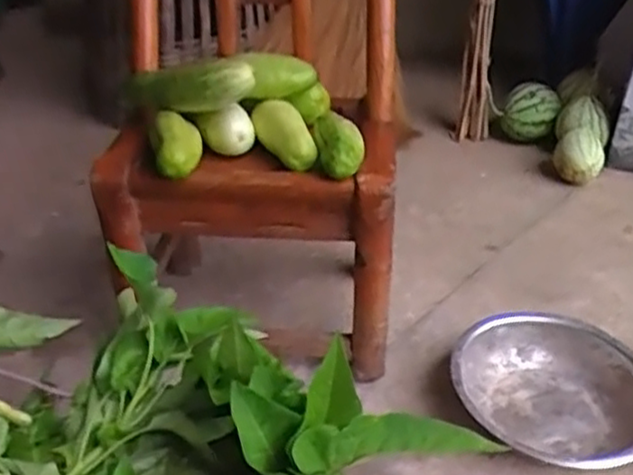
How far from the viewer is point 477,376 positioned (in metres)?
1.036

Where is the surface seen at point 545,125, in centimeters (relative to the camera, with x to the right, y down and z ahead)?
(56.4, -27.5, 180.0)

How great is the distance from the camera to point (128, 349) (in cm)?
70.1

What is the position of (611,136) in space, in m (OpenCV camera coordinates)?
(0.678, -0.232, 1.690)

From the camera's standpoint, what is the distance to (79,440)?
2.212ft

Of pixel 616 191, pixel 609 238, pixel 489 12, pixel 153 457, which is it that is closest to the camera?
pixel 153 457

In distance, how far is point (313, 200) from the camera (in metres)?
0.892

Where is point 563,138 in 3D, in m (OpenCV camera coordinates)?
(0.551, -0.220, 1.632)

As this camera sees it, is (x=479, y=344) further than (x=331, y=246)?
No

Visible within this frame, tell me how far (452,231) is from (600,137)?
1.703ft

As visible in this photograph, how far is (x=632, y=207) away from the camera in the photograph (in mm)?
1556

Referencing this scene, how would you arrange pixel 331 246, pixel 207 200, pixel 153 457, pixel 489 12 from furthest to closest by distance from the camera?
pixel 489 12 → pixel 331 246 → pixel 207 200 → pixel 153 457

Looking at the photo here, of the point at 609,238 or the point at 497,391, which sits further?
the point at 609,238

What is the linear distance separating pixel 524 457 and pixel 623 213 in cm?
78.0

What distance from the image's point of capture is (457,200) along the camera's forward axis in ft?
5.134

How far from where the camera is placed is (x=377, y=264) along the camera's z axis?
0.946 m

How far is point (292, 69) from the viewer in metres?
1.056

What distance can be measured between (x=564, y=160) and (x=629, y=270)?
347mm

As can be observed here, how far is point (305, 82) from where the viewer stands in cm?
106.1

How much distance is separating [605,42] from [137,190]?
1.485 m

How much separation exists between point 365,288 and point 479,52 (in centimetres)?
116.4

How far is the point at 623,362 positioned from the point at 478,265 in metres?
0.346

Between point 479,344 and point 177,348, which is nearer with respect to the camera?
point 177,348
